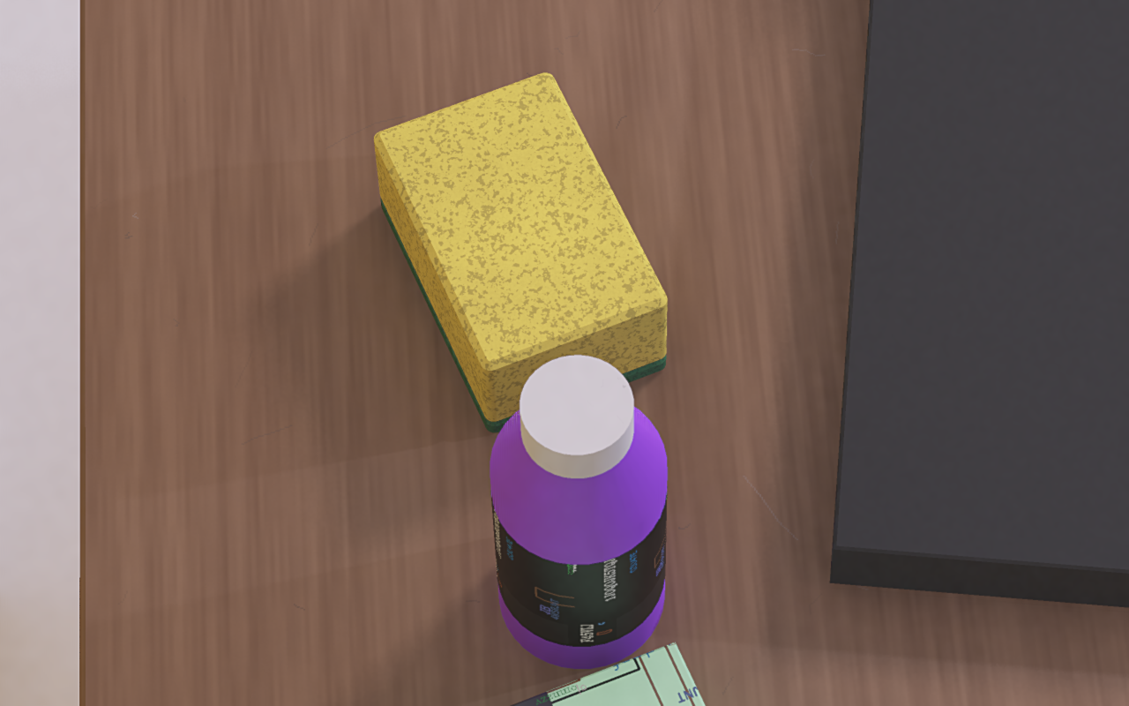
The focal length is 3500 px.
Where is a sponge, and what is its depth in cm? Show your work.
Location: (519, 243)
Edges: (423, 296), (618, 204)
Size in the image = √((618 - 423)² + (296 - 204)²) = 216 px
True size ≈ 6.7 cm
Distance = focal length · true size / size in the image = 3500 · 6.7 / 216 = 108.6 cm
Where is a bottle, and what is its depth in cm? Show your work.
Location: (579, 516)
Edges: (492, 512), (666, 512)
Size in the image = 666 - 492 = 174 px
True size ≈ 4.7 cm
Distance = focal length · true size / size in the image = 3500 · 4.7 / 174 = 94.5 cm
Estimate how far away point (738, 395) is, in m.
1.049
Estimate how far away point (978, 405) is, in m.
1.018
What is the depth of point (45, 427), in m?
1.810
